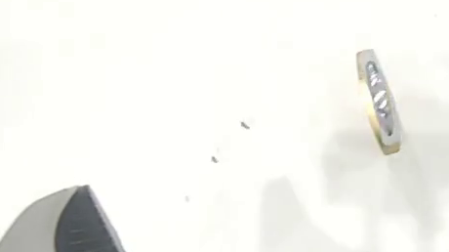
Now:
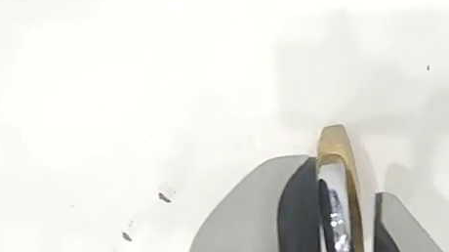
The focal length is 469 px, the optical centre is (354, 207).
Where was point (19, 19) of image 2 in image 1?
[147, 1]
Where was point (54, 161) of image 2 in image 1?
[163, 103]
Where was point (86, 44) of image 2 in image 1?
[194, 15]
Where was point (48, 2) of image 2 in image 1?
out of view
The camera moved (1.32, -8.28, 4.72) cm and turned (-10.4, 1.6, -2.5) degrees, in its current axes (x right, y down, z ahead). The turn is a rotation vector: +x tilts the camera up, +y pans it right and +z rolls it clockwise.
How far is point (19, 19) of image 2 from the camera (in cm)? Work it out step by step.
Match in image 1: (147, 1)
Lens distortion: too large to triangulate
Estimated depth ≈ 16.0 cm
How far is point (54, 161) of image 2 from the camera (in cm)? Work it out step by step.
Match in image 1: (163, 103)
Lens distortion: too large to triangulate
Estimated depth ≈ 17.6 cm
